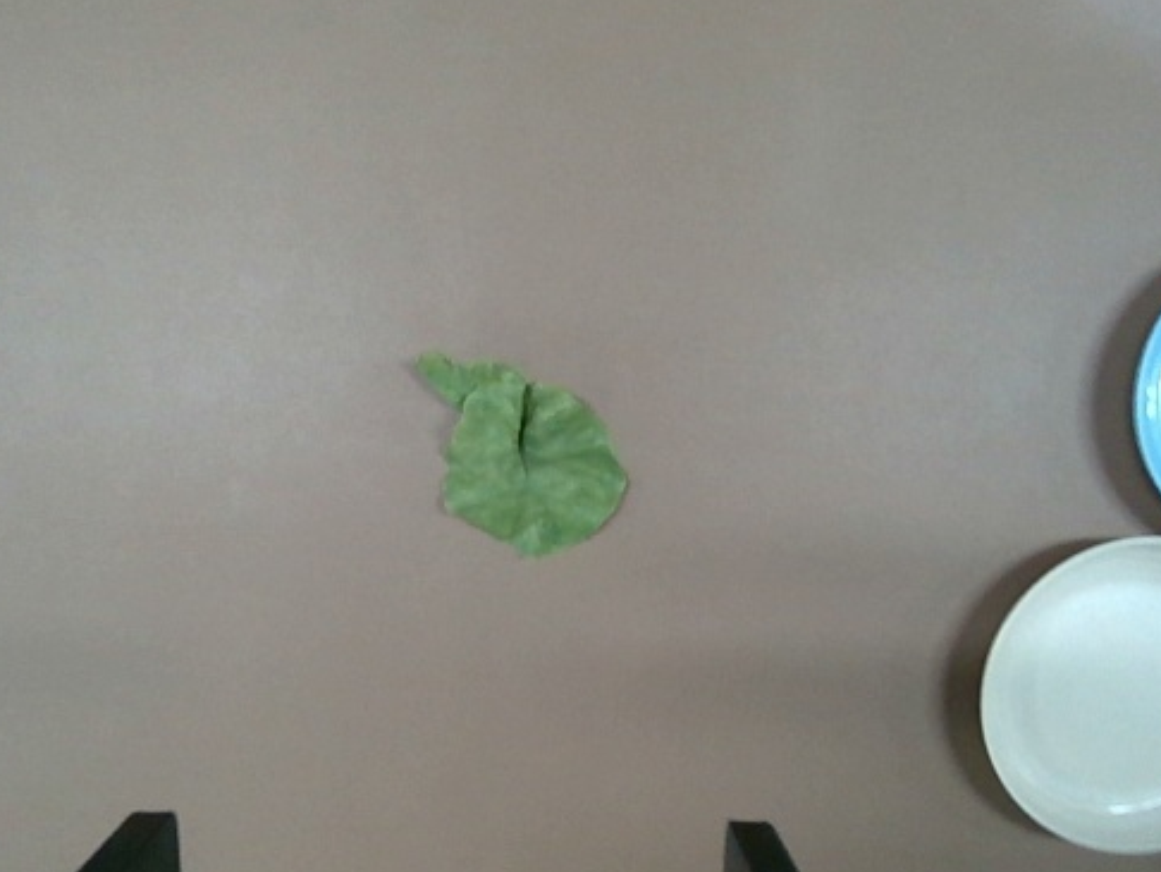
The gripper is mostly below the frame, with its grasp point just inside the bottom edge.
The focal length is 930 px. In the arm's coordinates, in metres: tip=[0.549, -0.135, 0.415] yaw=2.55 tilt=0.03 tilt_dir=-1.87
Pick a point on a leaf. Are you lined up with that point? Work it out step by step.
Leaf: at (533, 469)
Spot straight below the gripper: (502, 576)
Offset right in the picture: about 0.020 m
Offset up in the picture: about 0.067 m
Picture right, in the arm's axes = (cos(yaw), sin(yaw)) = (cos(2.55), sin(2.55)) = (-0.830, 0.558)
Picture up, in the arm's axes = (-sin(yaw), cos(yaw)) = (-0.558, -0.830)
Move = offset right * picture right + offset up * picture up = 0.020 * (-0.830, 0.558) + 0.067 * (-0.558, -0.830) = (-0.054, -0.044) m
Target = tip + move = (0.549, -0.135) + (-0.054, -0.044) = (0.495, -0.179) m
Length of the move = sqrt((-0.054)^2 + (-0.044)^2) = 0.070 m
Lined up (within 0.02 m)? 0.070 >= 0.02, so no
